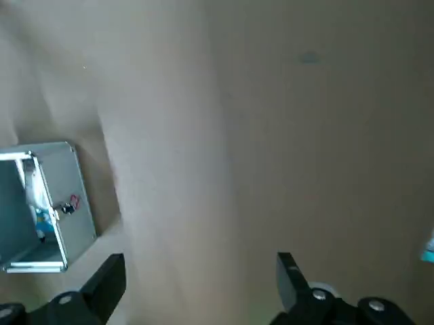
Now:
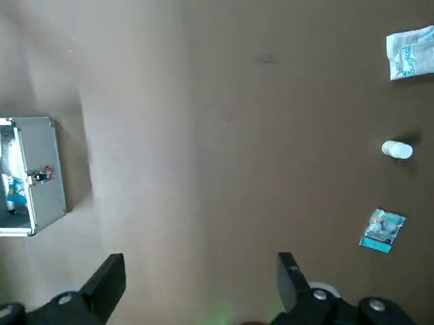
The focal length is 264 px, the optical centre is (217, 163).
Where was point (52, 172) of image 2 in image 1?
[78, 201]
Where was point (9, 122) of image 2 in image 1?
[29, 156]
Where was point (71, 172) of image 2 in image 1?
[97, 196]
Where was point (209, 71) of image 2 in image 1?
[240, 77]
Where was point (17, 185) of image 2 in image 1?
[45, 214]
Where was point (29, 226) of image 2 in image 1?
[61, 260]
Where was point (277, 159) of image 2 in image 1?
[321, 170]
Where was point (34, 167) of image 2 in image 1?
[60, 199]
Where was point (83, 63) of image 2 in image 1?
[98, 80]
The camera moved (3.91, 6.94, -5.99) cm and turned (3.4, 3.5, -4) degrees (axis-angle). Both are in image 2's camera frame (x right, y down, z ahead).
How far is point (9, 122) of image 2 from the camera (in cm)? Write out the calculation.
In image 1: (29, 156)
Lens distortion: small
Corrected for the turn = (29, 156) rotated by (-3.4, -3.5, 4) degrees = (4, 157)
Disparity in y = 157 - 122 = 35 px
Pixels from centre = 157 - 163 = -6 px
Depth = (focal length * move down - pixels from centre * move ahead) / disparity = (264 * 6.94 - (-6) * (-5.99)) / 35 = (1832.16 - 35.94) / 35 = 1796.22 / 35 = 51.3 cm
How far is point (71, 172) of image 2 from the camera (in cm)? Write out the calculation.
In image 1: (97, 196)
Lens distortion: small
Corrected for the turn = (97, 196) rotated by (-3.4, -3.5, 4) degrees = (73, 204)
Disparity in y = 204 - 172 = 32 px
Pixels from centre = 204 - 163 = 41 px
Depth = (focal length * move down - pixels from centre * move ahead) / disparity = (264 * 6.94 - 41 * (-5.99)) / 32 = (1832.16 - (-245.59)) / 32 = 2077.75 / 32 = 64.9 cm
